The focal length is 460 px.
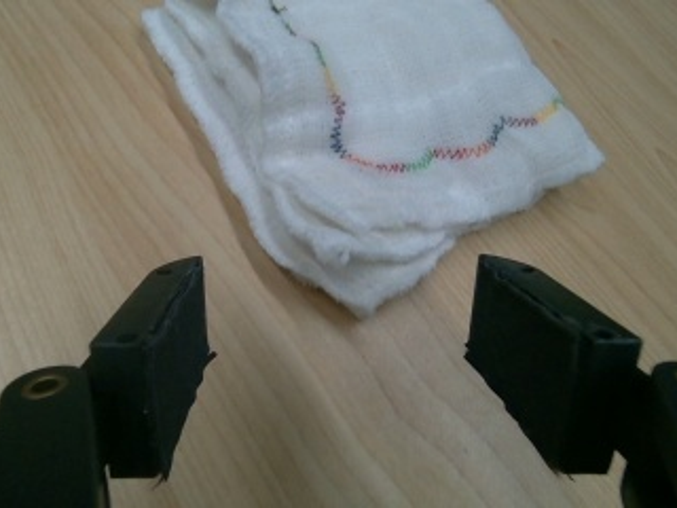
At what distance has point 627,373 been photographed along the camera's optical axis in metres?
0.07

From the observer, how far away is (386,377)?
15.3cm

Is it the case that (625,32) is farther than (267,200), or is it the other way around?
(625,32)

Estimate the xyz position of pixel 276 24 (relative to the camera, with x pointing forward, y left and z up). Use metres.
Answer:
(0.166, 0.023, 0.084)

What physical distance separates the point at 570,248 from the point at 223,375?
14.7cm

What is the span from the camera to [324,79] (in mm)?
165

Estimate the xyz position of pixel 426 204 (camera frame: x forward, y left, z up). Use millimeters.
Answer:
(169, -31, 18)

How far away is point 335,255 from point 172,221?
0.188ft

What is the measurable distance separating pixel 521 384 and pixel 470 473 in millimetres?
80

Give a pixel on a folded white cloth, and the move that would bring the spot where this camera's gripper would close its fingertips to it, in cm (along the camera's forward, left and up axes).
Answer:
(381, 136), offset (6.0, -1.7, 5.2)

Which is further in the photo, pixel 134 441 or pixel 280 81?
pixel 280 81

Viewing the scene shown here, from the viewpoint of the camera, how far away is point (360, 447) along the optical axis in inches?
5.59

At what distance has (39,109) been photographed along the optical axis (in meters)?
0.16

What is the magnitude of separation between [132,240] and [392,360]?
96mm

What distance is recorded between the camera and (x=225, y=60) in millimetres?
172

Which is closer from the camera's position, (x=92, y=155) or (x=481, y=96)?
(x=92, y=155)

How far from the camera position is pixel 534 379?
8.1cm

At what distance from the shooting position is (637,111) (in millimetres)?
243
